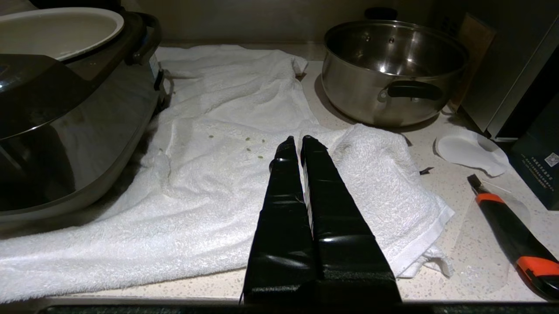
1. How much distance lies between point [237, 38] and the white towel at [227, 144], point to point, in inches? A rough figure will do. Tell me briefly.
It comes to 15 inches.
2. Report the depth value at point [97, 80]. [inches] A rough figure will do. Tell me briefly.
Maybe 12 inches.
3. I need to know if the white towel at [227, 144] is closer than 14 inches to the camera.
no
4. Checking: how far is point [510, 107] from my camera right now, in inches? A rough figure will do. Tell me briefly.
Depth: 16 inches.
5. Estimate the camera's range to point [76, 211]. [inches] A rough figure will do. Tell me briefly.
That's 14 inches.
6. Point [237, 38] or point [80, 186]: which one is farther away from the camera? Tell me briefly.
Probably point [237, 38].
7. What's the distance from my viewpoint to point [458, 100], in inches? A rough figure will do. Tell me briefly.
It's roughly 21 inches from the lens.
